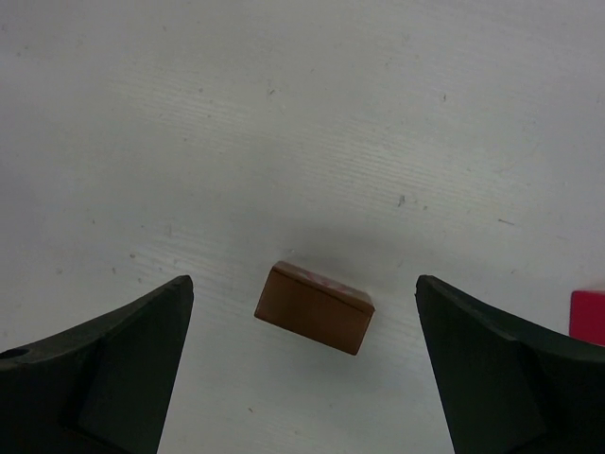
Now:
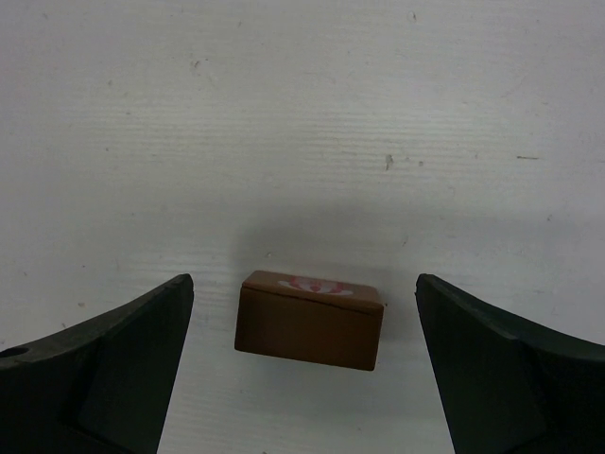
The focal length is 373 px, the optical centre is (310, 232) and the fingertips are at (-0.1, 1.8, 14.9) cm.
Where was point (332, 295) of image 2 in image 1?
[338, 291]
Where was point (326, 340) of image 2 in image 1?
[326, 323]
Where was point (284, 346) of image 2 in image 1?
[293, 321]
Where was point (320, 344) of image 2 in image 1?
[321, 326]
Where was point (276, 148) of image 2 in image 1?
[317, 170]
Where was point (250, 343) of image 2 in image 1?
[267, 315]
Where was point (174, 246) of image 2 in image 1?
[219, 227]
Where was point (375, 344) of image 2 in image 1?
[362, 335]
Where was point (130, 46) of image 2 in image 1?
[224, 66]
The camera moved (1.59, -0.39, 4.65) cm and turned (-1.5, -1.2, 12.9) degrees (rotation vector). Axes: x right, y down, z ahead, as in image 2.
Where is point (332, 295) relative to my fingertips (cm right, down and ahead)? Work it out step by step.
Same point in image 1: (338, 291)
Lens distortion: small
Without the rotation = (338, 291) rotated by (1.5, 1.2, -12.9) degrees = (357, 273)
Disparity in x = 357 - 332 = 25 px
Pixels from centre = 357 - 310 = 47 px
Depth = (focal length * move right - pixels from centre * move ahead) / disparity = (373 * 1.59 - 47 * 4.65) / 25 = (593.07 - 218.55) / 25 = 374.52 / 25 = 15.0 cm
Right of the camera = (x - centre x) * depth / focal length = (332 - 310) * 15.0 / 373 = 0.9 cm
Down from the camera = (y - centre y) * depth / focal length = (295 - 232) * 15.0 / 373 = 2.5 cm
Offset = (right, down, depth) - fingertips = (0.9, 2.5, 15.0) - (-0.1, 1.8, 14.9) = (1.0, 0.7, 0.1) cm
Would closing now pinch that exact spot? yes
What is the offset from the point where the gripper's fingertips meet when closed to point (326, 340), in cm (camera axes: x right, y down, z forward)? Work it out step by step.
Same point in image 1: (326, 323)
Lens distortion: small
Without the rotation = (326, 323) rotated by (1.5, 1.2, -12.9) degrees = (352, 306)
Disparity in y = 306 - 340 = -34 px
Pixels from centre = 306 - 232 = 74 px
Depth = (focal length * move down - pixels from centre * move ahead) / disparity = (373 * (-0.39) - 74 * 4.65) / (-34) = (-145.47 - 344.1) / (-34) = -489.57 / (-34) = 14.4 cm
Right of the camera = (x - centre x) * depth / focal length = (326 - 310) * 14.4 / 373 = 0.6 cm
Down from the camera = (y - centre y) * depth / focal length = (340 - 232) * 14.4 / 373 = 4.2 cm
Offset = (right, down, depth) - fingertips = (0.6, 4.2, 14.4) - (-0.1, 1.8, 14.9) = (0.7, 2.4, -0.5) cm
Would closing now pinch that exact spot? maybe
